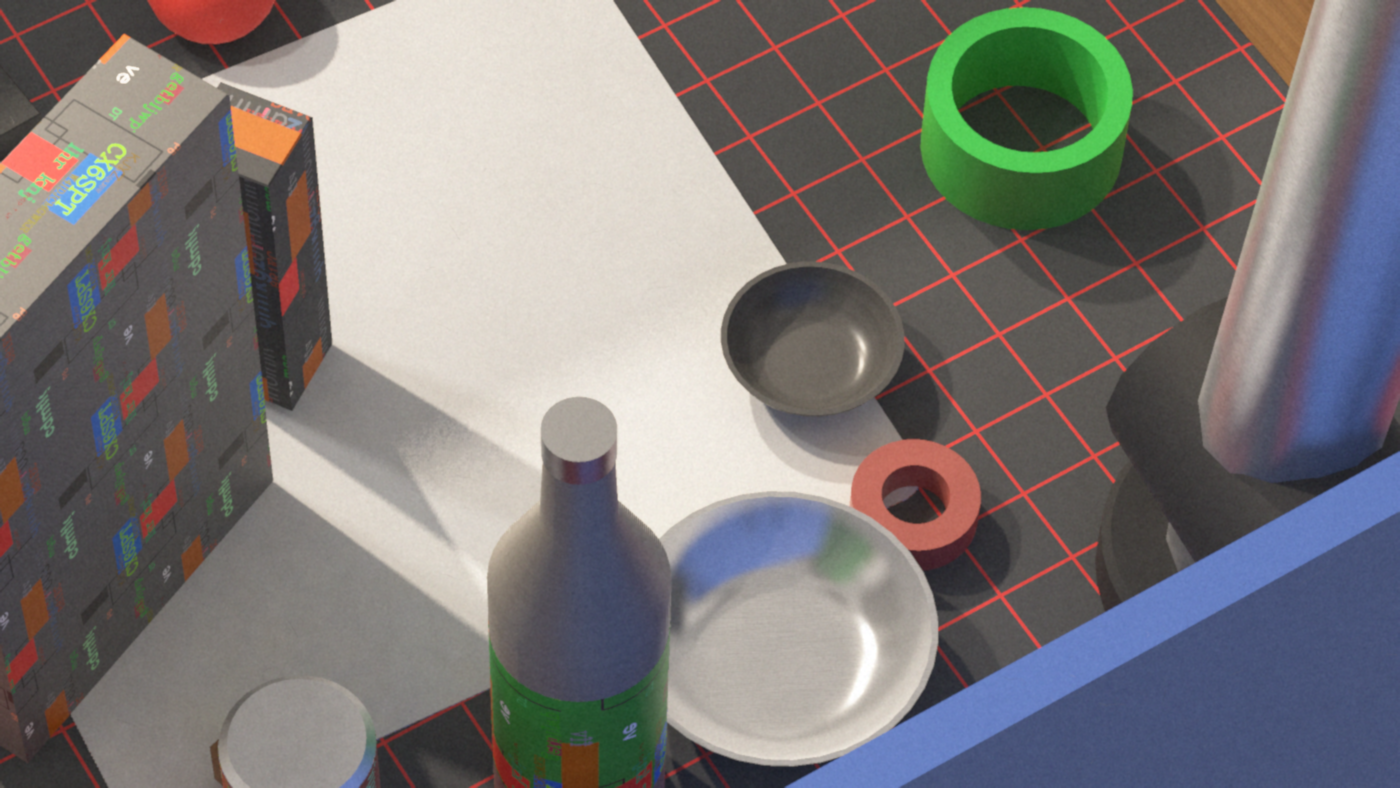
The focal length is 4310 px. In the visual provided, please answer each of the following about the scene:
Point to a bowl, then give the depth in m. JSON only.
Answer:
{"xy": [812, 338], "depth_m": 2.055}

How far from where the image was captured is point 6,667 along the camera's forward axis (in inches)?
72.93

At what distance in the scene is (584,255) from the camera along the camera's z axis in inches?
81.98

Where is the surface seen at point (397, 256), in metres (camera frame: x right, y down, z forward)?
(-0.146, -0.066, 2.079)

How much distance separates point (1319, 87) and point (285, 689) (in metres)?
0.50

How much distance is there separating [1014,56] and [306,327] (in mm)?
384

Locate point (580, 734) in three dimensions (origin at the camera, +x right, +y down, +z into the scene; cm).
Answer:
(-5.0, 14.3, 180.5)

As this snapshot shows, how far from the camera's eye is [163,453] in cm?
188.2

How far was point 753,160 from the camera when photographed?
6.944 feet

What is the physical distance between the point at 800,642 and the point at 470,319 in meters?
0.24

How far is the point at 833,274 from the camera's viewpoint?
2.05 m

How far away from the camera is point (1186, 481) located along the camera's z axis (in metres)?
1.88

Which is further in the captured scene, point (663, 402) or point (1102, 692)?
point (663, 402)

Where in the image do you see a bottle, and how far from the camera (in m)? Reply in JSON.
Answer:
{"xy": [579, 623], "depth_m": 1.740}

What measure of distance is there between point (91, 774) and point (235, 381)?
18.8cm

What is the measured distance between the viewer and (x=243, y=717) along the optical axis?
1805 millimetres

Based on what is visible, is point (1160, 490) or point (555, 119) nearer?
point (1160, 490)

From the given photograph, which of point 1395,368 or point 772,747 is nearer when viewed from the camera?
point 1395,368

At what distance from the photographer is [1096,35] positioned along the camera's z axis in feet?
6.90
